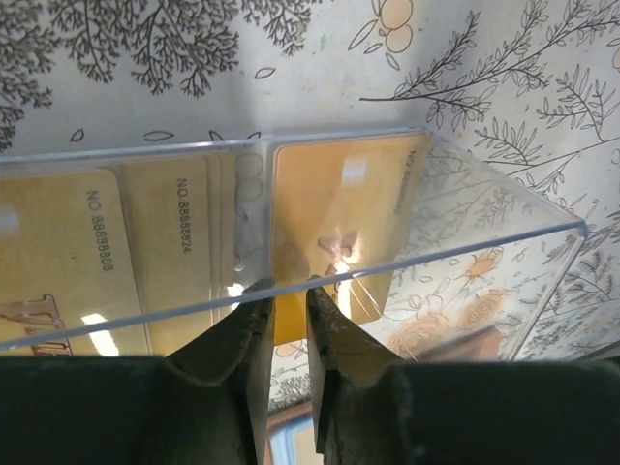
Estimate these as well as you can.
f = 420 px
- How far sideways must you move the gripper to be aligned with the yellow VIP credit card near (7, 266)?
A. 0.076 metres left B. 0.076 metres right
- A.
